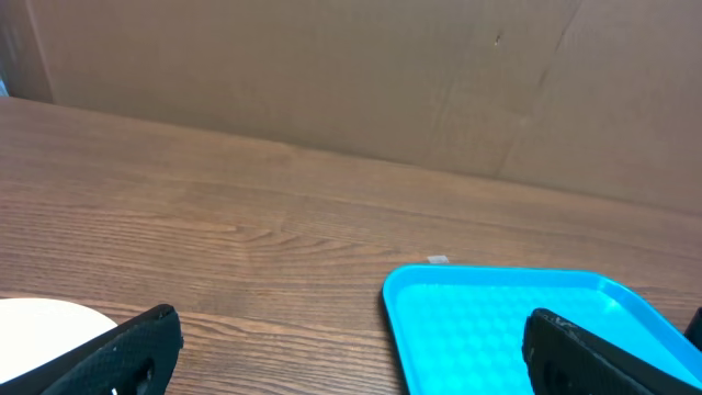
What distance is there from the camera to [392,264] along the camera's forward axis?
0.384 m

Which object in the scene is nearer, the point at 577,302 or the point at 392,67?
the point at 577,302

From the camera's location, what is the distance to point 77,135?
0.493 m

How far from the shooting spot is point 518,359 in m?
0.304

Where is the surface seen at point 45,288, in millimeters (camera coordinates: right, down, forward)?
(-240, 70, 276)

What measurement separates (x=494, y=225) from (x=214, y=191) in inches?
14.91

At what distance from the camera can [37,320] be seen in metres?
0.224

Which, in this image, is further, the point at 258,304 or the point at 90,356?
the point at 258,304

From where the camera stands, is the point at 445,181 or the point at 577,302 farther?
the point at 445,181

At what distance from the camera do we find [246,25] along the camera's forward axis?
0.523 m

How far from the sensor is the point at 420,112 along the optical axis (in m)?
0.589

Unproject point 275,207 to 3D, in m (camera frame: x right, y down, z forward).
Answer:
(-0.093, 0.011, 0.434)

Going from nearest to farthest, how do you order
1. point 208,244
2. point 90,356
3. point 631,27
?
point 90,356 → point 208,244 → point 631,27

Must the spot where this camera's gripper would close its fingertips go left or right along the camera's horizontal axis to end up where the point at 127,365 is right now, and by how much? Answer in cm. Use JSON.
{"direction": "left", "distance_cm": 4.6}

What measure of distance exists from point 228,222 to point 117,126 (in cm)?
30.0

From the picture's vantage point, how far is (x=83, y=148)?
465 mm

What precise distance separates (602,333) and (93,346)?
0.425 metres

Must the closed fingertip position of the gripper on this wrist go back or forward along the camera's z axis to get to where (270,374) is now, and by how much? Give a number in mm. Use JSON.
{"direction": "forward", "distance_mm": 157}

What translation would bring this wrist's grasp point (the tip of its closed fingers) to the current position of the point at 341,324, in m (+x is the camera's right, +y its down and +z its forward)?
(-0.008, 0.073, 0.208)

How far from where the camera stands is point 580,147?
2.050ft

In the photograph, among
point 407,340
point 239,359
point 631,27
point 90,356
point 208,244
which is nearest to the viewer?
point 90,356

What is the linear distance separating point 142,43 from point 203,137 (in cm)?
16.6

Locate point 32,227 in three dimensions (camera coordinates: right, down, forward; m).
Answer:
(-0.297, 0.027, 0.327)

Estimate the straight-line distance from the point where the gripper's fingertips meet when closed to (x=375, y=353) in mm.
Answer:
211

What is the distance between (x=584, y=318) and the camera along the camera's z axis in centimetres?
36.3

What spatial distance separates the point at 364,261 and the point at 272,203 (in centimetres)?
14.2

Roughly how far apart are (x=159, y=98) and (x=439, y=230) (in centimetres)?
49.3
